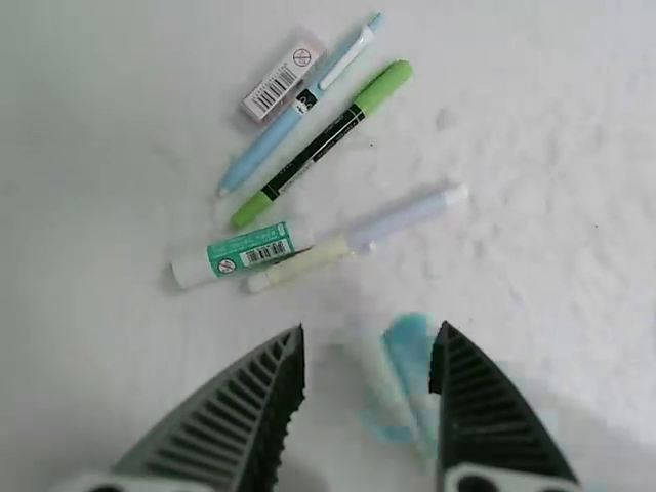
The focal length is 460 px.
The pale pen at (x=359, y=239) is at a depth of 27.8 cm.
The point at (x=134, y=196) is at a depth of 28.1 cm.
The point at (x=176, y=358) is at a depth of 28.0 cm.
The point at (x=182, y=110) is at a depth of 28.2 cm.
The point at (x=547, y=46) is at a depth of 28.4 cm.
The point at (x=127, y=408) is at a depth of 27.8 cm.
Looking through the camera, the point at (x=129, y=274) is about 28.0 cm away.
